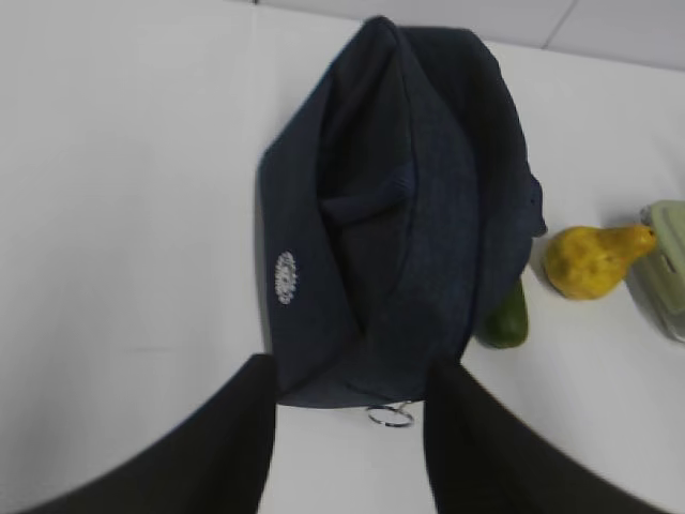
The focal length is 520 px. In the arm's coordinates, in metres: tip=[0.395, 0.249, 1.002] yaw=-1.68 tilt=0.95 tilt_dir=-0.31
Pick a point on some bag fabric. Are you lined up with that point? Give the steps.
Bag fabric: pixel (402, 195)
Spot straight below the gripper: (237, 502)
Gap right in the image ≈ 0.044 m
Gap up in the image ≈ 0.114 m
Image right, in the arm's axes = (cos(yaw), sin(yaw)) = (cos(-1.68), sin(-1.68)) = (-0.109, -0.994)
Image up, in the arm's axes = (-sin(yaw), cos(yaw)) = (0.994, -0.109)
Move = gap right * image right + gap up * image up = 0.044 * (-0.109, -0.994) + 0.114 * (0.994, -0.109) = (0.109, -0.056) m
Target = tip + move = (0.395, 0.249) + (0.109, -0.056) = (0.504, 0.193) m
Distance to move = sqrt(0.109^2 + (-0.056)^2) = 0.123 m
Lined up (within 0.02 m)? 0.123 >= 0.02, so no
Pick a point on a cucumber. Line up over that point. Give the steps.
Cucumber: pixel (503, 329)
Spot straight below the gripper: (237, 502)
Gap right in the image ≈ 0.185 m
Gap up in the image ≈ 0.123 m
Image right, in the arm's axes = (cos(yaw), sin(yaw)) = (cos(-1.68), sin(-1.68)) = (-0.109, -0.994)
Image up, in the arm's axes = (-sin(yaw), cos(yaw)) = (0.994, -0.109)
Move = gap right * image right + gap up * image up = 0.185 * (-0.109, -0.994) + 0.123 * (0.994, -0.109) = (0.102, -0.197) m
Target = tip + move = (0.395, 0.249) + (0.102, -0.197) = (0.497, 0.052) m
Distance to move = sqrt(0.102^2 + (-0.197)^2) = 0.222 m
Lined up before the move (within 0.02 m)? 0.222 >= 0.02, so no
